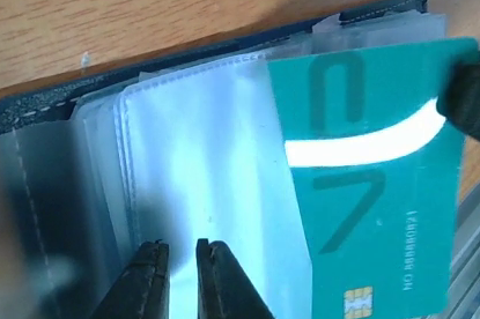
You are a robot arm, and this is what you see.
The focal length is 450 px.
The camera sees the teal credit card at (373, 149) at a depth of 11 cm.
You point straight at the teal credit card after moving 5 cm to the right and 1 cm up.
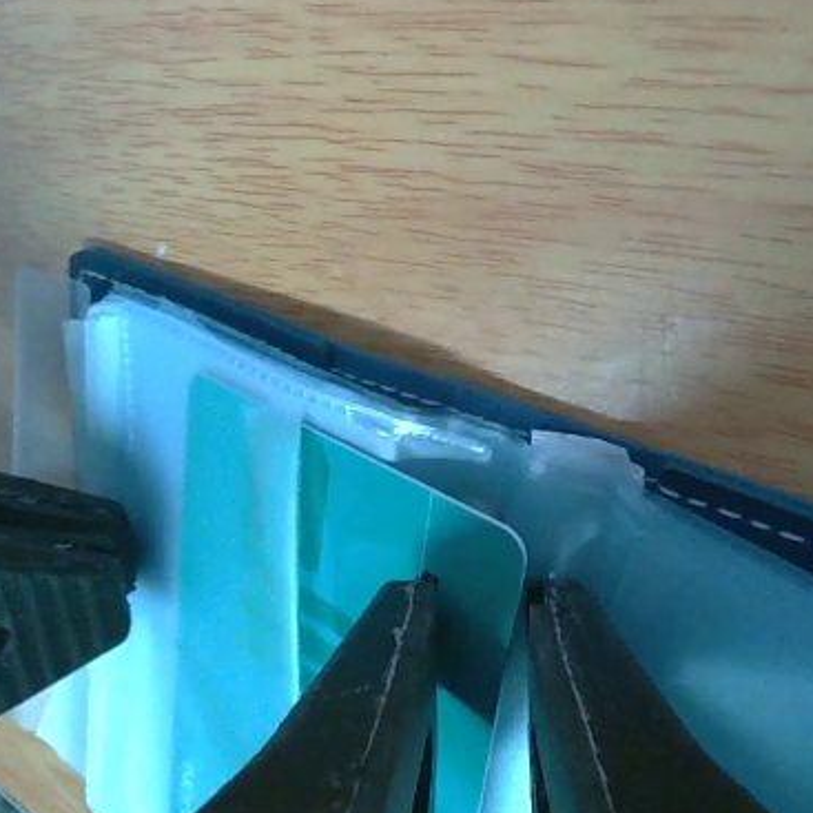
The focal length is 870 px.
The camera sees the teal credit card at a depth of 11 cm.
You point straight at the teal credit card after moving 2 cm to the left and 0 cm up.
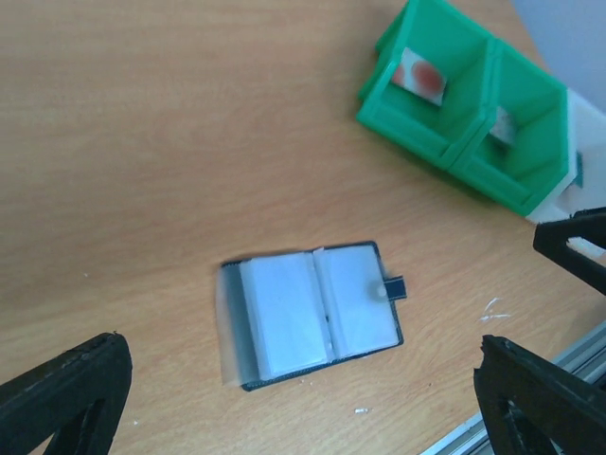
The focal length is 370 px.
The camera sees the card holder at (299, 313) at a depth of 31 cm.
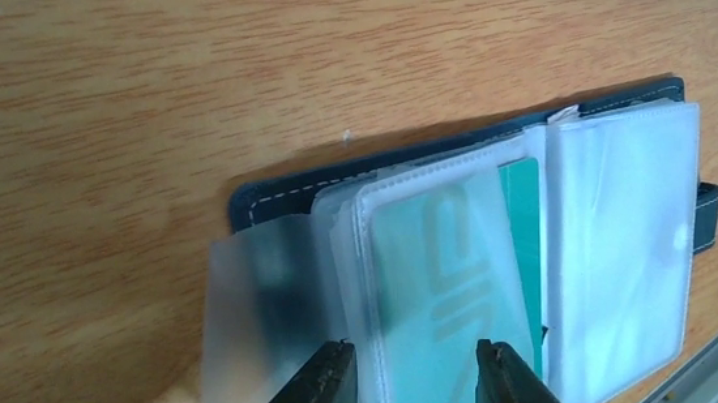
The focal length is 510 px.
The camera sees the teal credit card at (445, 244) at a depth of 11 cm.
